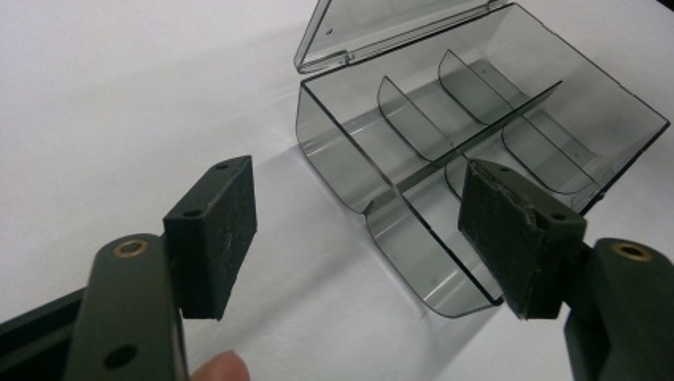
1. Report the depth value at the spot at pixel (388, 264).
~0.171 m
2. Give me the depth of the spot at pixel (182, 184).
~0.168 m
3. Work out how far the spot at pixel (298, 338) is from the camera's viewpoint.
~0.145 m
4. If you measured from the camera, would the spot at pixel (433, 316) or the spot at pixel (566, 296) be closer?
the spot at pixel (566, 296)
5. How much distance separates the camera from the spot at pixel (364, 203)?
~0.163 m
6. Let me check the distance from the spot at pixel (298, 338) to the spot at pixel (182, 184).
~0.091 m
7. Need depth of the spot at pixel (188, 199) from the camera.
~0.078 m
